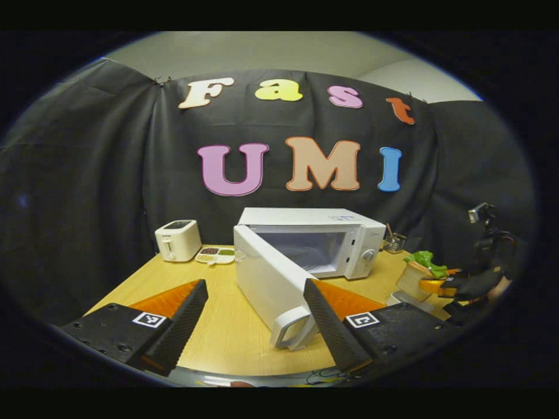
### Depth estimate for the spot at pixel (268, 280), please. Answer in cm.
29.3 cm.

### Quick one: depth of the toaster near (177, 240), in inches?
22.6 in.

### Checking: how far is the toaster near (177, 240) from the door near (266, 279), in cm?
43.3 cm.

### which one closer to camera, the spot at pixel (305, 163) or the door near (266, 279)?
The door near (266, 279).

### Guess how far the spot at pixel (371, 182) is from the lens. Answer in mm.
820 mm.

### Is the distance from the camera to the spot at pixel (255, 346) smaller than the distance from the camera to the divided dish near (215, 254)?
Yep.

